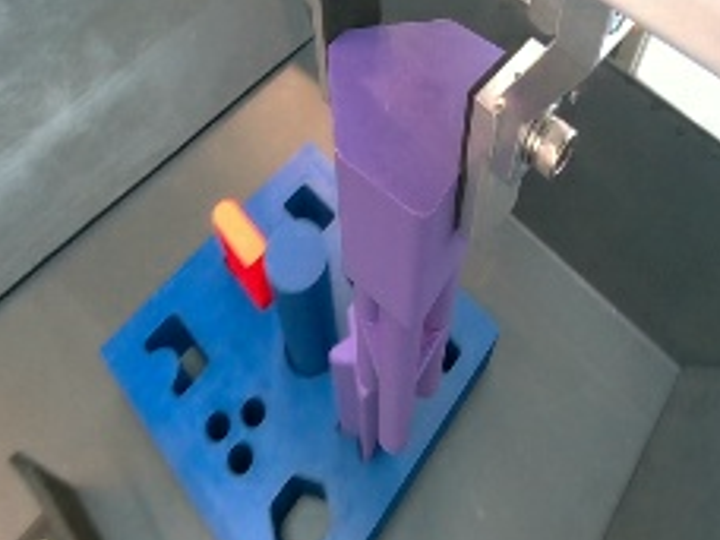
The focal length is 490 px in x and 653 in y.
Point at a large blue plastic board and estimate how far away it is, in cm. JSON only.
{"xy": [251, 440], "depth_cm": 36.0}
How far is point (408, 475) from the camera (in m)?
0.357
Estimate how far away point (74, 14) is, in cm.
48.2
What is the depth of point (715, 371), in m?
0.416
